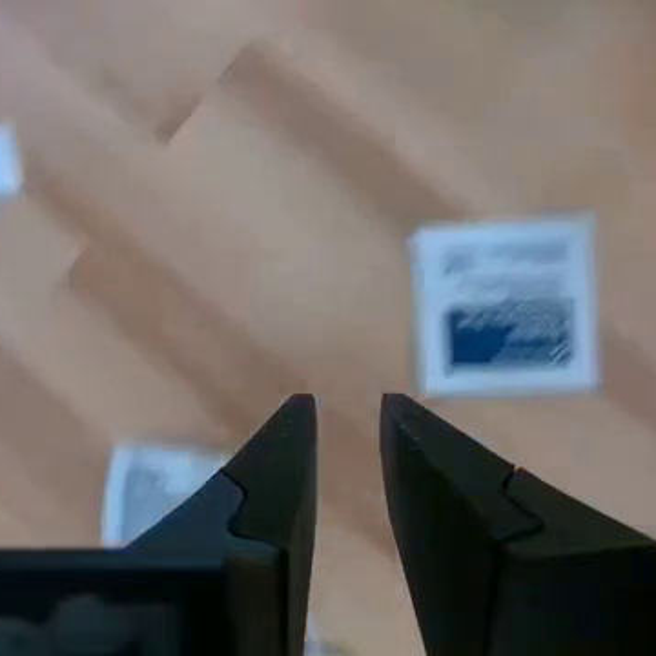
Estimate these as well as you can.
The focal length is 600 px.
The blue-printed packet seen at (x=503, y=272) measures 5.2 centimeters across.
